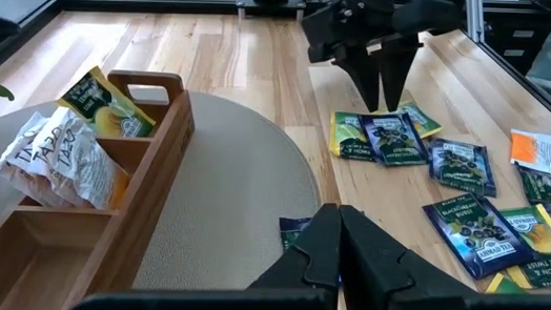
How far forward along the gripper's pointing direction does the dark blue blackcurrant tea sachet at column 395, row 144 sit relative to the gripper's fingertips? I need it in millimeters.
260mm

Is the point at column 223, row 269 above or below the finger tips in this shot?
below

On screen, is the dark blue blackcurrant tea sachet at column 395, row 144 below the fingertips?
no

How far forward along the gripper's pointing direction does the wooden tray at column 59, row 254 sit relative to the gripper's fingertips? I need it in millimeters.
111mm

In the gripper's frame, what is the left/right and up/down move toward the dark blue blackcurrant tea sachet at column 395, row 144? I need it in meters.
right by 0.079m, down by 0.051m

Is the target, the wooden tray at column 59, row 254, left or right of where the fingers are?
left

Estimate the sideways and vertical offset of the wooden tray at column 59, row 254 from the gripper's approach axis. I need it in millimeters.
left by 195mm, down by 90mm

